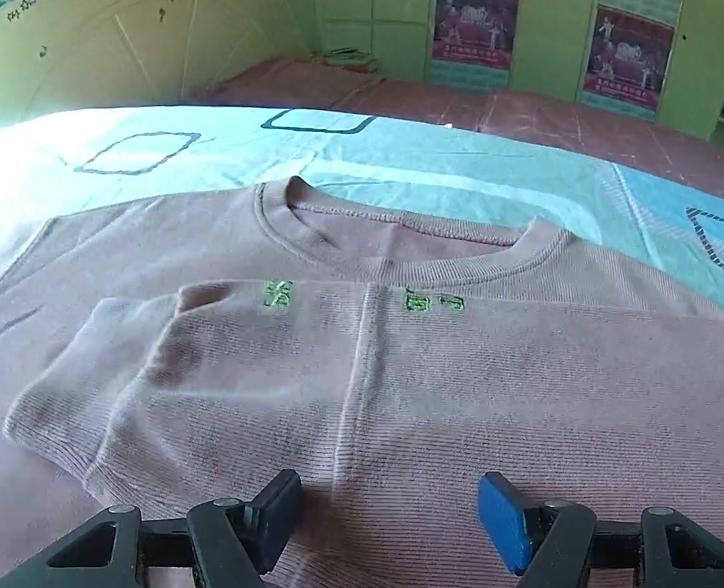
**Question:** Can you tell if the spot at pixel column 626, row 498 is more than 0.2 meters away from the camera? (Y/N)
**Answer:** N

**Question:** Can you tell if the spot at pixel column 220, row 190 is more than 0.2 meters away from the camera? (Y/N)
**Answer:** Y

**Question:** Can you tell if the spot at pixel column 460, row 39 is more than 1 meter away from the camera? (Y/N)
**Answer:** Y

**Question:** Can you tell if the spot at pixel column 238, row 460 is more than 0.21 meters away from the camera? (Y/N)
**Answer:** N

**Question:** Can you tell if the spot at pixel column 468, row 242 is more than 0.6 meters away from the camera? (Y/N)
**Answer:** N

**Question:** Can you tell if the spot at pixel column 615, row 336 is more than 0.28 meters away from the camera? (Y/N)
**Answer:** N

